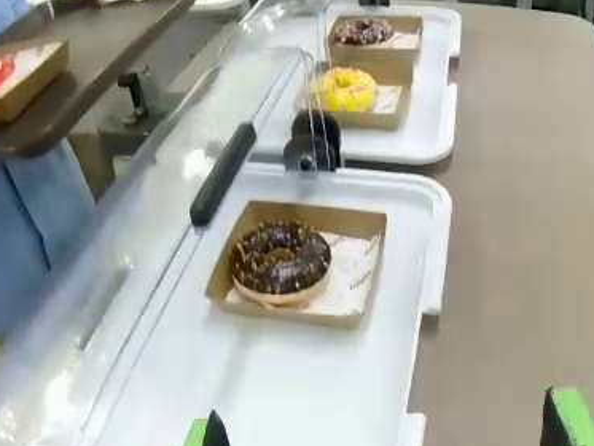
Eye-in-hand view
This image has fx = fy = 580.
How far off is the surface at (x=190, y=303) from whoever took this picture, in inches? Its depth is about 20.3 in.
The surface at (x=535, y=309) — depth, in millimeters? The depth is 532 mm.
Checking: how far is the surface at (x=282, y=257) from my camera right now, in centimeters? Somewhere near 53.7 cm.
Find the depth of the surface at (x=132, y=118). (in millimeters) It's roughly 1770 mm from the lens.
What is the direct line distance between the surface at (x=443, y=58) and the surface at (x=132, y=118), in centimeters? 118.0 cm or so.
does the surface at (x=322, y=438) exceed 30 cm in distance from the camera yes
